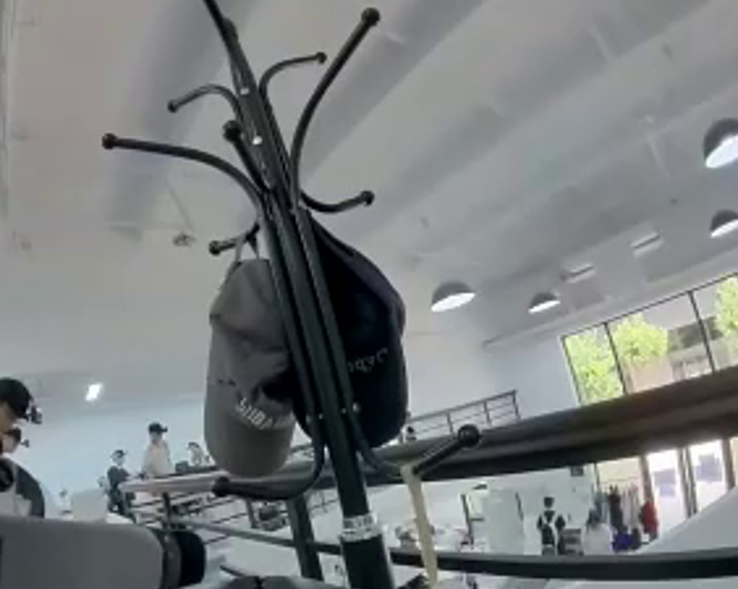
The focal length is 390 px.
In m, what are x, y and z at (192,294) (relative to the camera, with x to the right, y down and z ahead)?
(-2.144, -0.061, 4.554)

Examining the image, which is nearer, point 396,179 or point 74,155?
point 74,155

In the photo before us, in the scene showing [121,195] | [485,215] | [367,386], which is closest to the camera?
[367,386]

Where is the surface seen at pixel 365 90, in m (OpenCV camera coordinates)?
(0.022, -1.807, 3.496)

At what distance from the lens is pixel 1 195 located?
2361mm

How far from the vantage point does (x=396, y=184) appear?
15.390 ft

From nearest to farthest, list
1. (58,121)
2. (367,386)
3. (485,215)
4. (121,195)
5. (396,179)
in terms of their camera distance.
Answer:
(367,386), (58,121), (121,195), (396,179), (485,215)

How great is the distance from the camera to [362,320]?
44.6 cm

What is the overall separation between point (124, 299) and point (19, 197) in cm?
177.8

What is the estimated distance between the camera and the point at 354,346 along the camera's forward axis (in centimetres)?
43.5

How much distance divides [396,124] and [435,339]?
389.9 cm

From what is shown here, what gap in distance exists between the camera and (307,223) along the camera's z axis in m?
0.473

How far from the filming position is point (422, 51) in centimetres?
329.7

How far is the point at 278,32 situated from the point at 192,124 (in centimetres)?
97.4

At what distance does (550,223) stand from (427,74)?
3.247 meters

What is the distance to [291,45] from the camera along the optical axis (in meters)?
2.762

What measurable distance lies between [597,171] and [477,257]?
2.066 meters

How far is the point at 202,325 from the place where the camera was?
487.7 cm

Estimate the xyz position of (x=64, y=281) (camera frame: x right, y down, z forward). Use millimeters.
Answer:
(-3169, -291, 3429)

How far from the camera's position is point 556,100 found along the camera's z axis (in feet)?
13.167

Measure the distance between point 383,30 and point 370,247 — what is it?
2.965m

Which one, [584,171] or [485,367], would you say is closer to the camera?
[584,171]
